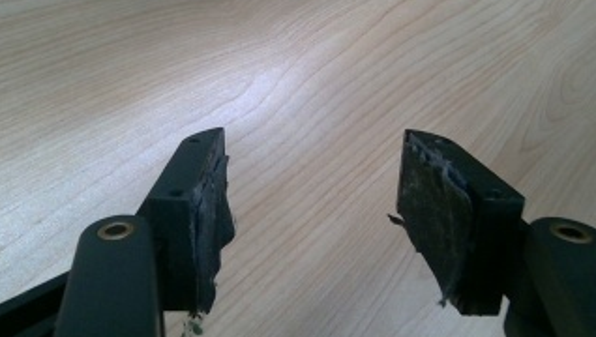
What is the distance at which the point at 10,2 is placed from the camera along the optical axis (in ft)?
0.543

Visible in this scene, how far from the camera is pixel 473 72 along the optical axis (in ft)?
0.925

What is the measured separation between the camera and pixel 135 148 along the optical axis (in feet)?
0.552

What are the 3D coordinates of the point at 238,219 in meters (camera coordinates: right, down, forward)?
(-0.026, 0.022, 0.177)

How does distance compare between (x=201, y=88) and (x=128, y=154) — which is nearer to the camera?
(x=128, y=154)

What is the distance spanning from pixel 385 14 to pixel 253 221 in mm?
169

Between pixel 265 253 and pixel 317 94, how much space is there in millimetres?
91

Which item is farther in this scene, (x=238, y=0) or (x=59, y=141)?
(x=238, y=0)

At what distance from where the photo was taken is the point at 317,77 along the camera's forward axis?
0.223 metres

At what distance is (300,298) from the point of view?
0.178m

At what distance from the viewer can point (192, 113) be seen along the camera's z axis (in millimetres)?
185

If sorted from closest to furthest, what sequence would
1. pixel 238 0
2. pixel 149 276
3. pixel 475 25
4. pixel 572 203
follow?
pixel 149 276 → pixel 238 0 → pixel 572 203 → pixel 475 25

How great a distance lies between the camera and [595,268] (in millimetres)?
64

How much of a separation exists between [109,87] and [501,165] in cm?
23.0

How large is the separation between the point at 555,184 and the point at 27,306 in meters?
0.302

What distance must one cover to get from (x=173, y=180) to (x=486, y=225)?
0.195 feet

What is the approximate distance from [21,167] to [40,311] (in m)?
0.106

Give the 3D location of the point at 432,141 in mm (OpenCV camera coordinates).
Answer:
(32, -7, 100)

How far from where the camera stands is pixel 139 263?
62mm

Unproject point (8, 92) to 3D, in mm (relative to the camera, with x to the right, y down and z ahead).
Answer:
(-116, -30, 154)

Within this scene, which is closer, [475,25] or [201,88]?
[201,88]

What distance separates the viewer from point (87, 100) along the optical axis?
16.6cm

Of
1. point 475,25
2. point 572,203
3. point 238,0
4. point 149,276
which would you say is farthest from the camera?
point 475,25
